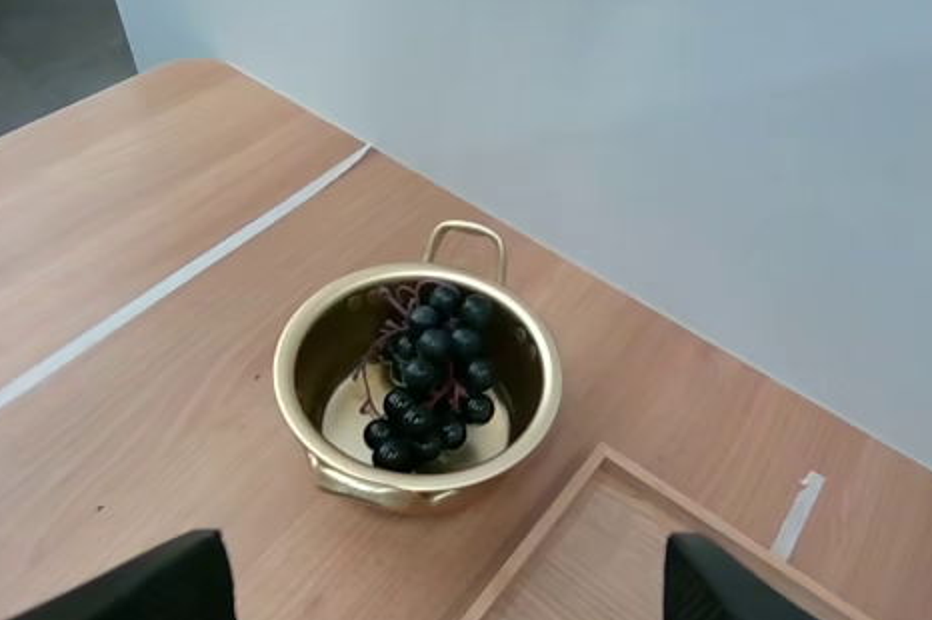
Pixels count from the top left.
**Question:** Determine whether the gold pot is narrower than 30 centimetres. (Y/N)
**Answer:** Y.

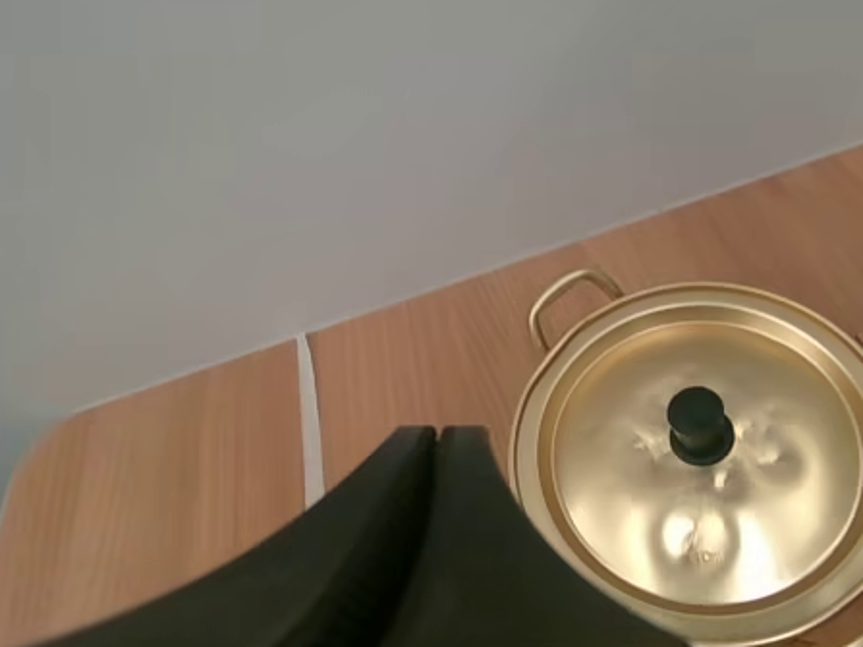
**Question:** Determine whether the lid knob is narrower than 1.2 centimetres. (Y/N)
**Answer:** N.

